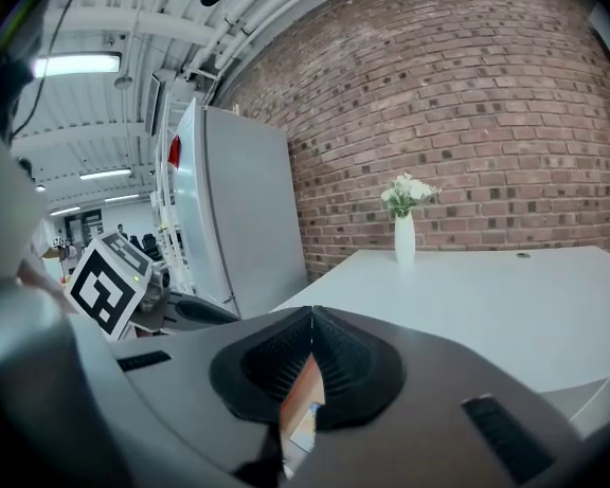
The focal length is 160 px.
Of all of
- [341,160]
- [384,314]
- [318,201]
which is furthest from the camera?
[318,201]

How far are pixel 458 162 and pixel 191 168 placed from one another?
102.7 cm

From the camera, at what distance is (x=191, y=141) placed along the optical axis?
0.470m

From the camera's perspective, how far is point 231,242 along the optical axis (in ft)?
2.032

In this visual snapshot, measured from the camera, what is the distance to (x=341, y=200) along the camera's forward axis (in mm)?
801

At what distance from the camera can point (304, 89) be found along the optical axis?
2.396 feet

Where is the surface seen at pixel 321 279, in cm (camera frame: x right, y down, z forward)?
(5.6, 12.5, 54.8)

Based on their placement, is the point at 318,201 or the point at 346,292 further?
the point at 318,201

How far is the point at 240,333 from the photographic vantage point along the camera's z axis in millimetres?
68

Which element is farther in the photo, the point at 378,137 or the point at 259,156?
the point at 259,156

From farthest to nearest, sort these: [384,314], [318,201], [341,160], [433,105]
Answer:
[318,201], [341,160], [433,105], [384,314]

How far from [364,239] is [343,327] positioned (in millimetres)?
759

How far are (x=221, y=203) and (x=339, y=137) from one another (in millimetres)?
642

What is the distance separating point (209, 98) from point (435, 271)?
2.465 metres

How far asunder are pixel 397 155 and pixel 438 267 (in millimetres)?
484

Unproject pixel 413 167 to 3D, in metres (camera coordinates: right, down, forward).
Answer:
(0.449, -0.313, 0.541)

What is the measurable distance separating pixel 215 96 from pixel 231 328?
2.572 meters

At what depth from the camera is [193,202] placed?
0.544 meters

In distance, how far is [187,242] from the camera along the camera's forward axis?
2.398 feet

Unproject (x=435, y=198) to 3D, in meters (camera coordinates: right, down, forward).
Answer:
(0.528, -0.178, 0.519)

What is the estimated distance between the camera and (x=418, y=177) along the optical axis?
1.770ft

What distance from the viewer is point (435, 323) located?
241 millimetres

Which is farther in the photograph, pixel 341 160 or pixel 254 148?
pixel 341 160
